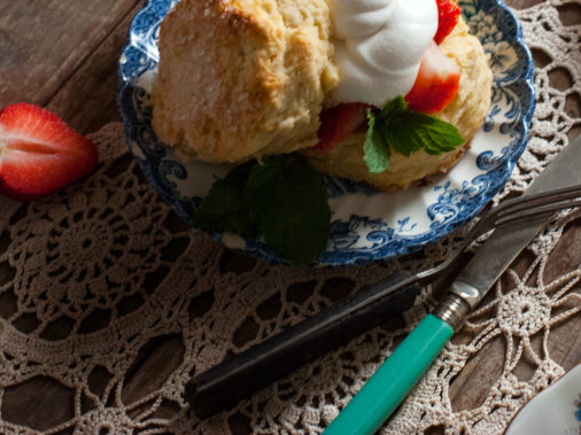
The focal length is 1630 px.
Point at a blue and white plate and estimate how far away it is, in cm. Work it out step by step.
Location: (348, 200)
Edge pixels: (122, 77), (520, 150)
Span in pixels = √((520 − 122)² + (150 − 77)²) = 405 px
Real span ≈ 15.1 cm
Distance from the camera = focal length × real span ÷ span in pixels = 1630 × 15.1 ÷ 405 = 60.8 cm
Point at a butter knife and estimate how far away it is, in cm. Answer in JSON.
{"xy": [470, 289], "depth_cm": 60.3}
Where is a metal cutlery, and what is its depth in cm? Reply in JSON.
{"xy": [408, 285], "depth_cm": 59.5}
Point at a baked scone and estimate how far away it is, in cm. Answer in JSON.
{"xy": [243, 62], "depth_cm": 55.7}
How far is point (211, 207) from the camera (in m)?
0.582
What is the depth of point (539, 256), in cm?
61.8
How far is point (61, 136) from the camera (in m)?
0.617
